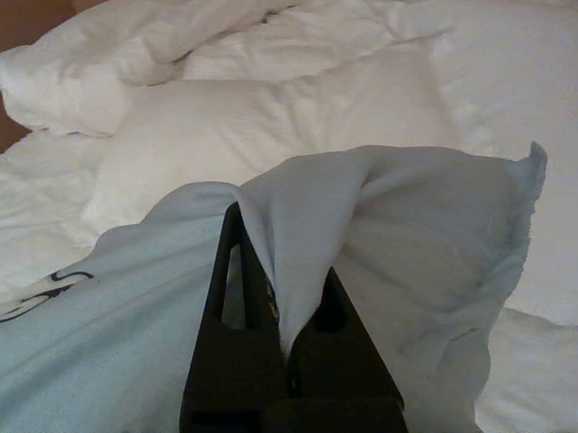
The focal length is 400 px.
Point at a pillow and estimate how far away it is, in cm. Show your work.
Pixel: (209, 130)
Edge pixels: (100, 165), (432, 83)
Size in the image = sqrt((432 - 100)^2 + (165 - 83)^2) = 342 px
Actual size ≈ 67.4 cm
Distance from the camera = focal length * actual size / size in the image = 400 * 67.4 / 342 = 78.8 cm
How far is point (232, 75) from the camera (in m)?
1.056
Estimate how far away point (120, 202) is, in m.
0.841
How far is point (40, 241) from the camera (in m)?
0.847
